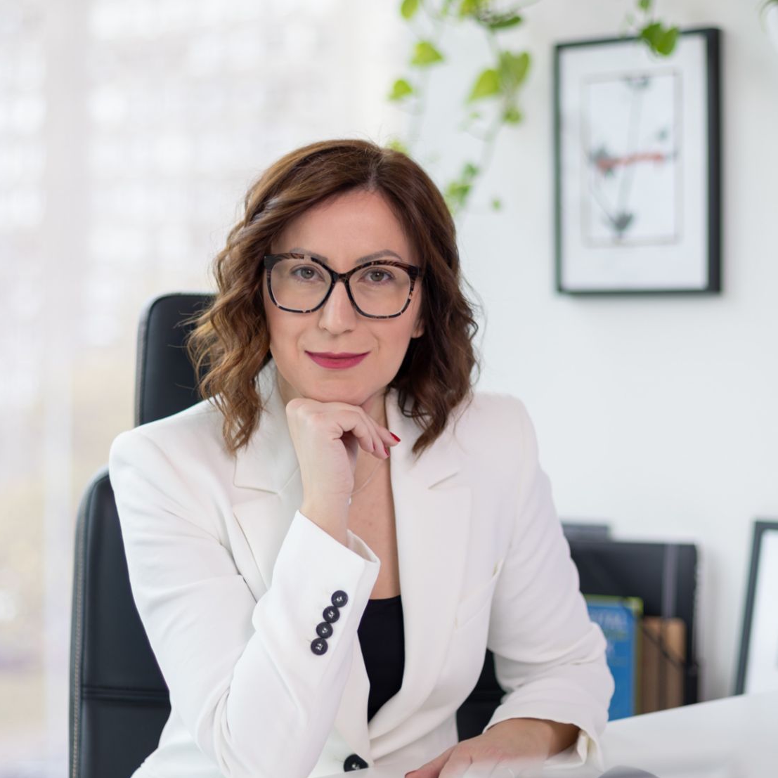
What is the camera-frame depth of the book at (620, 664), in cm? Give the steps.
Edges: (608, 597), (632, 716)
True size across the line of sight ≈ 23.3 cm
Size in pixels = √((632 − 608)² + (716 − 597)²) = 121 px
Focal length ≈ 1270 px
Distance = focal length × true size / size in pixels = 1270 × 23.3 / 121 = 244.6 cm
